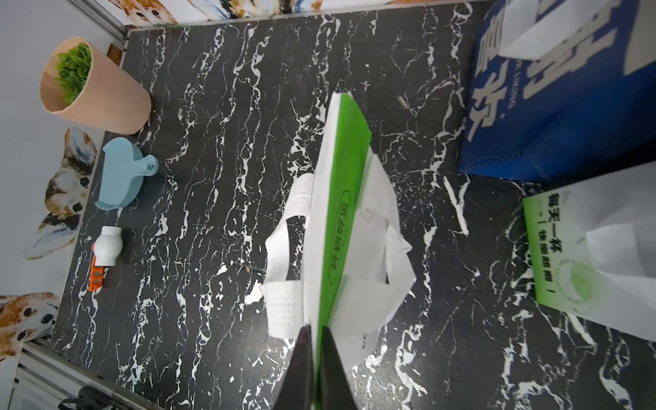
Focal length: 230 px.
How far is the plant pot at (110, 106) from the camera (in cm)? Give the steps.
Physical size ≈ 12.1 cm
Edge pixels: (72, 121), (116, 65)
Size in the image = √((116 − 72)² + (121 − 65)²) = 71 px
Depth = focal length × physical size ÷ size in the image = 230 × 12.1 ÷ 71 = 39.2 cm
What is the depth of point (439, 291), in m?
0.31
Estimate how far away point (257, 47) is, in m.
0.44
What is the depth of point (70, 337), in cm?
47.9
